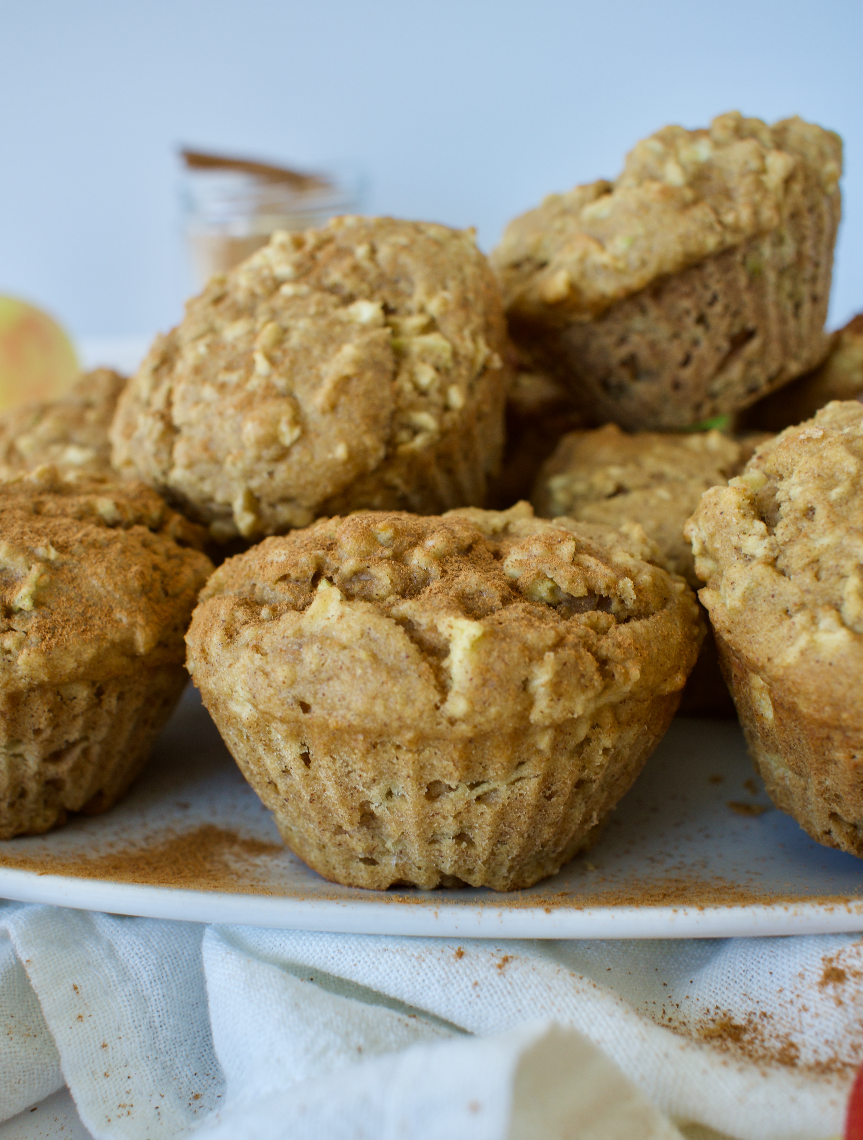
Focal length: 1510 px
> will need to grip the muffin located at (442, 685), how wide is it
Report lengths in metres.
~0.068 metres
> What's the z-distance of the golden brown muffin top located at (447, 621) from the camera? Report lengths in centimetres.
~20.4 centimetres
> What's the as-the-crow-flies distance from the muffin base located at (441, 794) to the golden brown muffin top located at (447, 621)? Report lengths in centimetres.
~2.5 centimetres
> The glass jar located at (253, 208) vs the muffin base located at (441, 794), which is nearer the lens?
the muffin base
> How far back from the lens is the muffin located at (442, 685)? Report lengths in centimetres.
~20.1 centimetres
